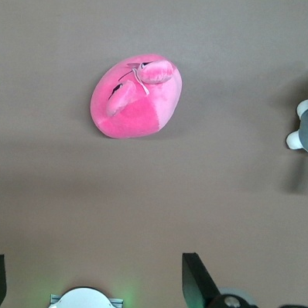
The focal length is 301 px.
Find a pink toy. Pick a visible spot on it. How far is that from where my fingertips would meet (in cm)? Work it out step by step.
Where the fingertips would meet: pixel (94, 258), depth ≈ 16.4 cm
Pink toy: pixel (135, 99), depth ≈ 51.1 cm
Ahead = object depth - fingertip depth = 51.1 - 16.4 = 34.7 cm
Right of the fingertips ≈ 4.8 cm
Down from the fingertips ≈ -14.4 cm
Distance = √(ahead² + right² + down²) = √(34.7² + 4.8² + (-14.4)²) = 37.9 cm
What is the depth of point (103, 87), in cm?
55.1
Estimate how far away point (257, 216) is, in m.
0.711
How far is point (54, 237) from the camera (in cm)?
72.7
